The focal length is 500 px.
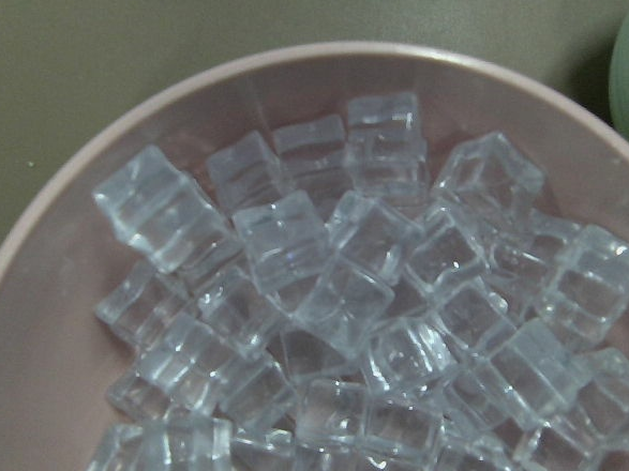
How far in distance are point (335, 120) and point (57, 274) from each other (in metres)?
0.09

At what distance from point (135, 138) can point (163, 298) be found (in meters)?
0.06

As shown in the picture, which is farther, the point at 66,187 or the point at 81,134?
the point at 81,134

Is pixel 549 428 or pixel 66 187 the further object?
pixel 549 428

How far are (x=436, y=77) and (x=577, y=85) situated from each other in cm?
13.9

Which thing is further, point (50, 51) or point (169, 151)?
point (50, 51)

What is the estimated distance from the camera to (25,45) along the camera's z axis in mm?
217

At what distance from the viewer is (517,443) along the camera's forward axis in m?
0.16

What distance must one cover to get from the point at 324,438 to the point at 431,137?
0.341ft

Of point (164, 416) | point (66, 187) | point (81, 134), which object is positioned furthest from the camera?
point (81, 134)

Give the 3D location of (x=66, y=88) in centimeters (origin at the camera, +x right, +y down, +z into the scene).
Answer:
(-10.8, -6.5, 21.7)

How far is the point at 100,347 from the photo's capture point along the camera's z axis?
0.536 feet

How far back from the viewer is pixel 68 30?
0.718 feet

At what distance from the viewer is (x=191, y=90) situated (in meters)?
0.12

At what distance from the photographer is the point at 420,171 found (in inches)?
5.97

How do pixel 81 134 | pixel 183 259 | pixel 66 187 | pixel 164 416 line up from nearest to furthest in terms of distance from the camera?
pixel 66 187
pixel 183 259
pixel 164 416
pixel 81 134

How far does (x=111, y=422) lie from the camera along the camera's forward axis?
168 millimetres

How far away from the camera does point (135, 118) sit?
0.390 feet

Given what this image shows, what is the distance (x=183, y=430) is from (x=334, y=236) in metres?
0.08

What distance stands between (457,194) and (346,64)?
5.3 centimetres

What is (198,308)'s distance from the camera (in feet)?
0.54

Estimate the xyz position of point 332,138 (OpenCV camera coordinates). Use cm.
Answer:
(0.6, -3.0, 15.5)

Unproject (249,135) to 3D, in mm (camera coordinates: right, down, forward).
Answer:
(-20, -31, 152)
